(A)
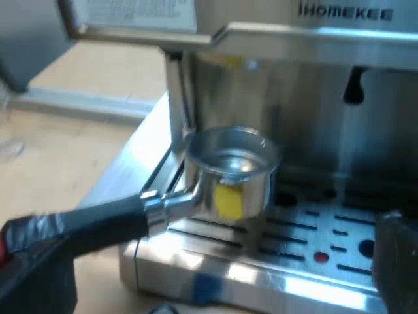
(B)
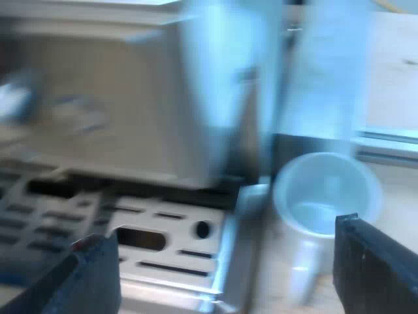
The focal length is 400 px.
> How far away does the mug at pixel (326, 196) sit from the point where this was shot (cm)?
Roughly 37.8 cm from the viewpoint.
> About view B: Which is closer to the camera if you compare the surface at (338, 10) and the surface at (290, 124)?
I'd say the surface at (290, 124).
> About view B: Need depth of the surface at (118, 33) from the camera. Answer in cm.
Approximately 19.7 cm.
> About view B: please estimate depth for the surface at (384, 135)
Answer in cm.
It's about 43.4 cm away.
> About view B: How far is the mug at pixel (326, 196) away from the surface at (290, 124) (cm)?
Close to 7.7 cm.
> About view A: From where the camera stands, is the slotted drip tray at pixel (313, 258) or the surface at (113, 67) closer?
The slotted drip tray at pixel (313, 258) sits closer.
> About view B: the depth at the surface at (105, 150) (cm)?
It's 28.6 cm away.
